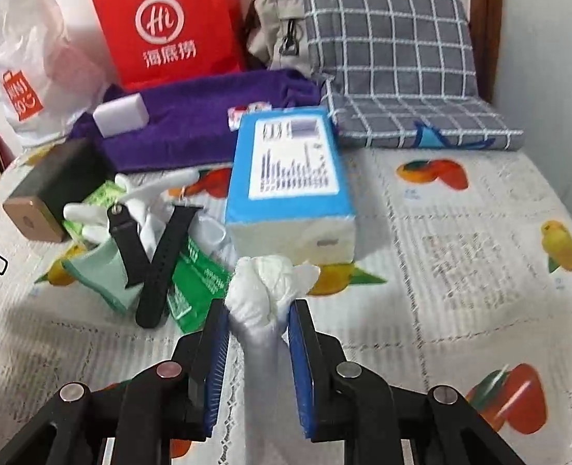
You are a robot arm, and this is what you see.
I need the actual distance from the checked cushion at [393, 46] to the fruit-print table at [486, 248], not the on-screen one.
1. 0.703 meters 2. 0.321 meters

2.

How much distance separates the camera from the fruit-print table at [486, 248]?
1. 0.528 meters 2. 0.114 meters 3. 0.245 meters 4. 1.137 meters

3.

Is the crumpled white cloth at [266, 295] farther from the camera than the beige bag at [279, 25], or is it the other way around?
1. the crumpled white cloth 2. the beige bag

2.

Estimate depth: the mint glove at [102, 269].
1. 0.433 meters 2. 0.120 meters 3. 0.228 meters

3.

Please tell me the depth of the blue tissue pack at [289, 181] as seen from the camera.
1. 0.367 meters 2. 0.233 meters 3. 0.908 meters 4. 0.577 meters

2.

